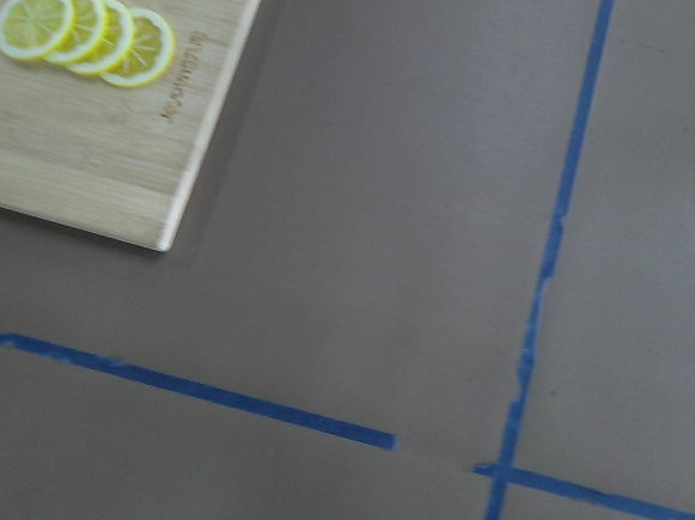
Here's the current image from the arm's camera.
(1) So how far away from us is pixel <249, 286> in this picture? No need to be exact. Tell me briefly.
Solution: Around 15 inches.
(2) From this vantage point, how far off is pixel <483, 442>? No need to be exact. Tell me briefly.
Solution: Estimated at 14 inches.
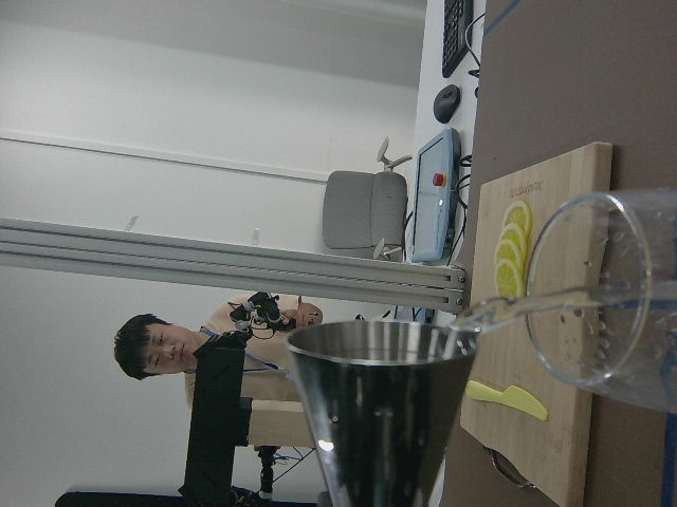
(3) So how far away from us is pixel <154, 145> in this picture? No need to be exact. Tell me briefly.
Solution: Around 101 inches.
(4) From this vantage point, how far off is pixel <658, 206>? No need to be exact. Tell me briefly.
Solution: Estimated at 6 inches.
